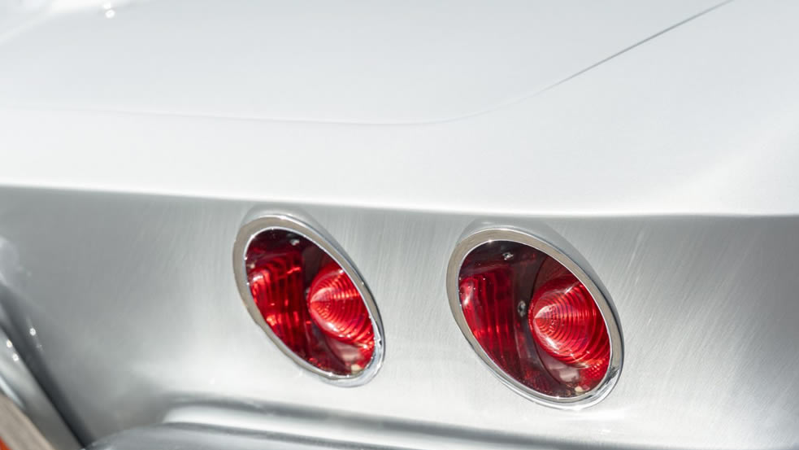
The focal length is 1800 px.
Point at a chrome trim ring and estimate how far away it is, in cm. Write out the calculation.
Location: (577, 273)
Edges: (463, 238), (609, 391)
Size in pixels = √((609 - 463)² + (391 - 238)²) = 211 px
Physical size ≈ 12.1 cm
Distance = focal length × physical size / size in pixels = 1800 × 12.1 / 211 = 103.2 cm
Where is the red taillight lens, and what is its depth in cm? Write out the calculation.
Location: (535, 319)
Edges: (470, 251), (598, 386)
Size in pixels = √((598 - 470)² + (386 - 251)²) = 186 px
Physical size ≈ 10.9 cm
Distance = focal length × physical size / size in pixels = 1800 × 10.9 / 186 = 105.5 cm
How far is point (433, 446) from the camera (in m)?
1.112
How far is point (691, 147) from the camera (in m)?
0.978
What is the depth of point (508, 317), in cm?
105.7
